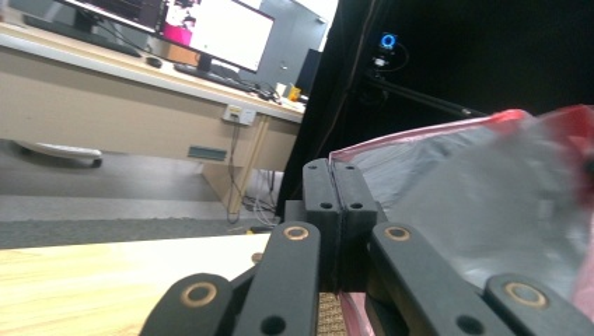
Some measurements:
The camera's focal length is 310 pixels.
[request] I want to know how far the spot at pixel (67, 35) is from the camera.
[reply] about 130.6cm
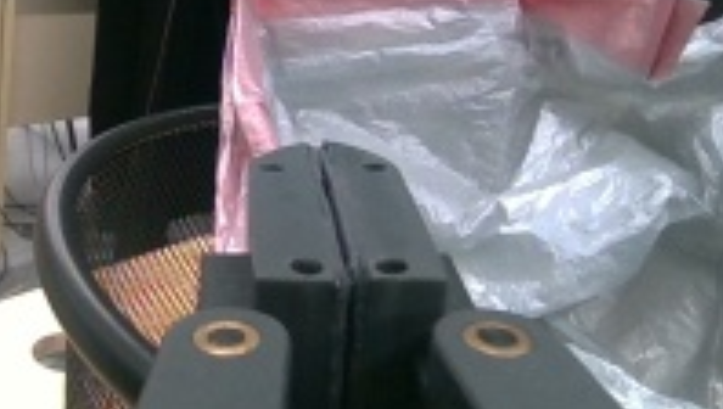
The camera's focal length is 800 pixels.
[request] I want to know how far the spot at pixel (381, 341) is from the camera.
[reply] about 8.3cm
